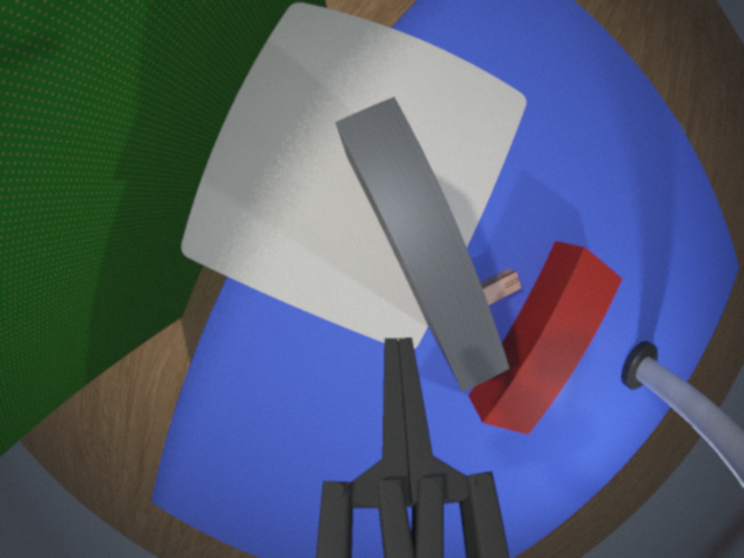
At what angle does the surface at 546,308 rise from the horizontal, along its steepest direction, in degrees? roughly 89 degrees
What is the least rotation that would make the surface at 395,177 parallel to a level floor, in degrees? roughly 0 degrees
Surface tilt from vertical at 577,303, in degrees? roughly 90 degrees
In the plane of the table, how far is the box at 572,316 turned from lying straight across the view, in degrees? roughly 65 degrees
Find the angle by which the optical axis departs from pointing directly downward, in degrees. roughly 13 degrees
